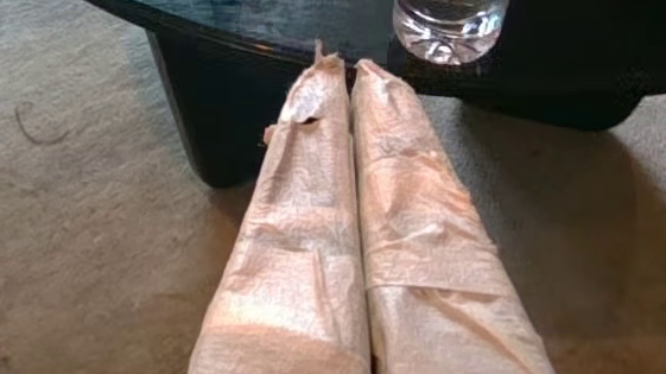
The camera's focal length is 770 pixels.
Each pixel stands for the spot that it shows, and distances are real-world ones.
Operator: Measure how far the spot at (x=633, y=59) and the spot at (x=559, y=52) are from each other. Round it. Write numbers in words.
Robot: two inches
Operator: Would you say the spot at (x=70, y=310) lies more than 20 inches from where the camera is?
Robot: yes
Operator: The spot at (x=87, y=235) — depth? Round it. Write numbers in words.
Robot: thirty-five inches
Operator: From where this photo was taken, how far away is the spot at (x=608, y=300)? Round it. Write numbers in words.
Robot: thirty-five inches
